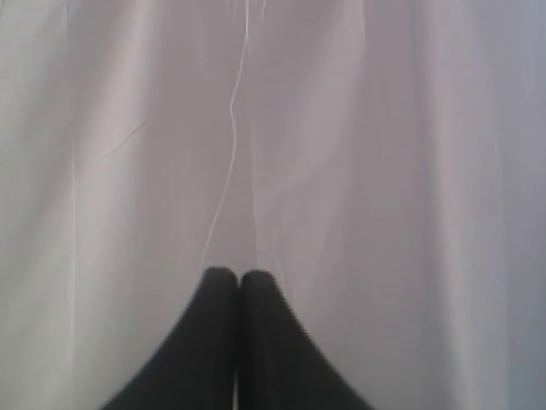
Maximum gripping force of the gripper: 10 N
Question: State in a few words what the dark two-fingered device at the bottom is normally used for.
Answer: Grasping and holding objects

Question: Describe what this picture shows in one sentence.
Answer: Two dark gripper fingers, close together, point up from the bottom of the view toward a pale, softly folded sheet of hanging fabric.

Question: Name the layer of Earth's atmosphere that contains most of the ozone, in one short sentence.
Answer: Most of the ozone is found in the stratosphere.

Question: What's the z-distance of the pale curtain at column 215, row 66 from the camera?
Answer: 796 mm

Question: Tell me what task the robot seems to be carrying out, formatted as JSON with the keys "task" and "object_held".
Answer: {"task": "no clear task; the gripper is just pointed at hanging fabric", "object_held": null}

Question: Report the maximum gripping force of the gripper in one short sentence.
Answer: The gripper's maximum gripping force is 10 N.

